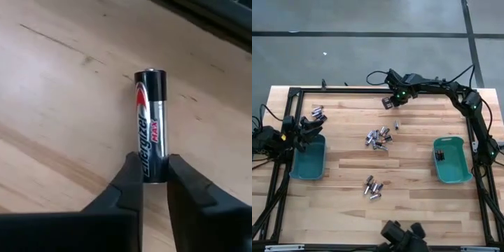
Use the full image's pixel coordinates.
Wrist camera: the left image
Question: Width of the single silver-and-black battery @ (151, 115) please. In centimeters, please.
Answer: 1.1 cm

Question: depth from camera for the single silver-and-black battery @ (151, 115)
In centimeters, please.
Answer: 8.7 cm

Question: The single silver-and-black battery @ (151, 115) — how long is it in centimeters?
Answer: 4.4 cm

